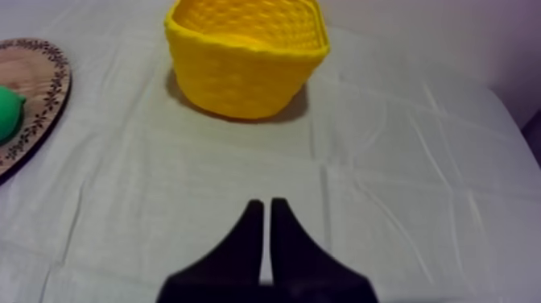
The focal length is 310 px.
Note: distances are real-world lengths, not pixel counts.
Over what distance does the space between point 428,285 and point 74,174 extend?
38.1 centimetres

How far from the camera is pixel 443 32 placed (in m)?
0.610

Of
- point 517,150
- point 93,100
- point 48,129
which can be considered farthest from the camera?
point 517,150

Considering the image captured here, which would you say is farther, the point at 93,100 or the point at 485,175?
the point at 485,175

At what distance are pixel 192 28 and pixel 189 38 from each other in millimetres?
160

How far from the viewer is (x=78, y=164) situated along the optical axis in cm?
27.0

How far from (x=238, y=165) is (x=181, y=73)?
11.7 cm

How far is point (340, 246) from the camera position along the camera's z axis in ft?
0.961

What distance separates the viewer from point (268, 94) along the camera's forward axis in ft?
1.089

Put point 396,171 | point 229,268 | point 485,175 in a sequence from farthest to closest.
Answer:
1. point 485,175
2. point 396,171
3. point 229,268

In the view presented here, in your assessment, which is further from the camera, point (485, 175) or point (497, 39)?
point (497, 39)

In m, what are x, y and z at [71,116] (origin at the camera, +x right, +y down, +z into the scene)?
(-0.242, -0.042, 0.304)

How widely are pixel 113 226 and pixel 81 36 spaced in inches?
13.32

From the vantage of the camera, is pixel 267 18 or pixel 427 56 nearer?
pixel 267 18

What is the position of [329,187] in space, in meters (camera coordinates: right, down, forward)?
(0.055, 0.038, 0.338)

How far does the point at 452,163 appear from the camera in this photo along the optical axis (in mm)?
429

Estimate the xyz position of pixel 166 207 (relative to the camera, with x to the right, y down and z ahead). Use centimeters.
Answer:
(-10.4, 5.1, 27.2)

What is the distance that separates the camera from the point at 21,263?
19.0 centimetres

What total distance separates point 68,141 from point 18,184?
75 millimetres

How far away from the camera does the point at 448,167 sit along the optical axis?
420 millimetres

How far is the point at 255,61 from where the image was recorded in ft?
0.943

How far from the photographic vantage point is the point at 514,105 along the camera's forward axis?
2.400ft

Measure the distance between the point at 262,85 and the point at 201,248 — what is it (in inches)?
6.72
